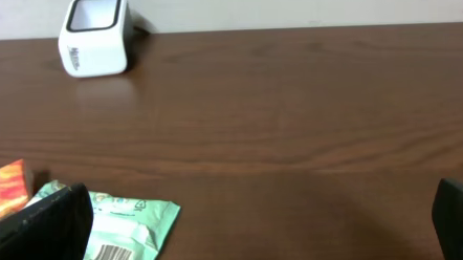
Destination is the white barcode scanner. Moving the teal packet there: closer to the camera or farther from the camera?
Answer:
Farther.
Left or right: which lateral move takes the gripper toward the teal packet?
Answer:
Left.
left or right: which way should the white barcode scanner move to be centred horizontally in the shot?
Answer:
Right.
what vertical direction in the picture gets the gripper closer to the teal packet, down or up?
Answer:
Down.
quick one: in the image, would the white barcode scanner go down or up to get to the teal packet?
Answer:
Down.
